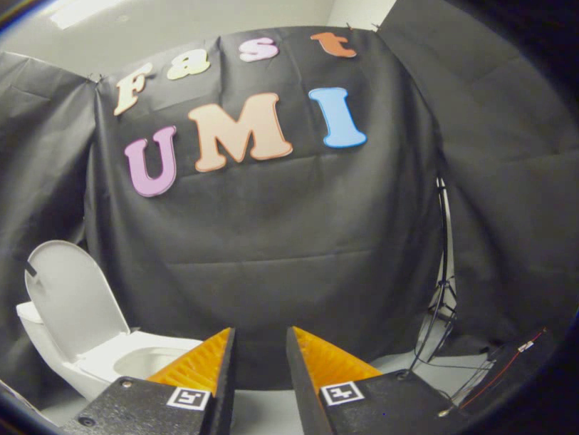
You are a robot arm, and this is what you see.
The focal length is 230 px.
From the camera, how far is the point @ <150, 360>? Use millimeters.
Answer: roughly 551 mm
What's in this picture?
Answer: A two-fingered gripper in front of a black draped backdrop with colored letters on it and a white toilet off to the left.
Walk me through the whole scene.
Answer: A wide-angle view looks out past two gripper fingers with orange inner parts toward a space hung with black sheeting. Colorful letters are fixed to the sheeting, and a white toilet with its lid up sits on the left. Some dark cables hang down on the right.
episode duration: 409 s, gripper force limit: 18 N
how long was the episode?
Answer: The episode was 409 s long.
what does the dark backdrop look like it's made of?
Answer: It looks like black fabric or a similar soft sheet material.
